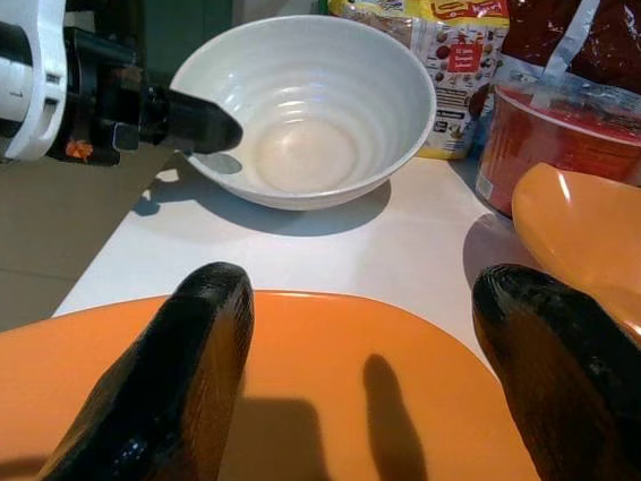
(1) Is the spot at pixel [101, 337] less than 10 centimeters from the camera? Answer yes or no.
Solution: No.
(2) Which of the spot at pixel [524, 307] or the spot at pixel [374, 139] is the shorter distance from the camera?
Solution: spot at pixel [524, 307]
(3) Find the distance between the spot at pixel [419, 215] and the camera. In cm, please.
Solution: 31.9
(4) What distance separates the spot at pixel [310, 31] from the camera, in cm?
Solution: 31.6
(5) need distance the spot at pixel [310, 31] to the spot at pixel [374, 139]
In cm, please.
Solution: 8.7
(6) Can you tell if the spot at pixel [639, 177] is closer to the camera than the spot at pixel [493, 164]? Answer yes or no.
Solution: Yes.
